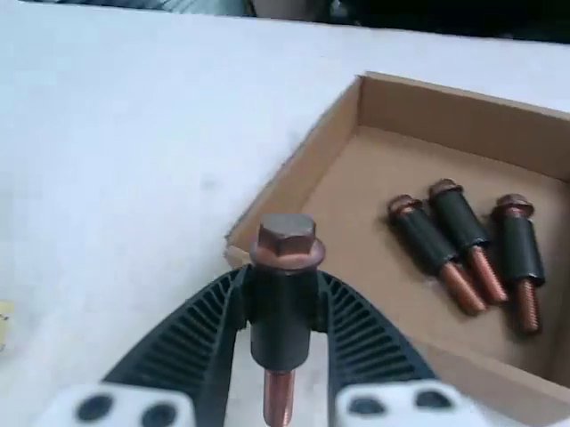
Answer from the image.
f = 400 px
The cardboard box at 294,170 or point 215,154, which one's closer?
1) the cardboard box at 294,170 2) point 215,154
1)
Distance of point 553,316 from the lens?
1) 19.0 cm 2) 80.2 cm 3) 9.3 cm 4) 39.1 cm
1)
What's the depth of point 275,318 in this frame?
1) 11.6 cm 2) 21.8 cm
1)
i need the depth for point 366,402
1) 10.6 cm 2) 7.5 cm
2)
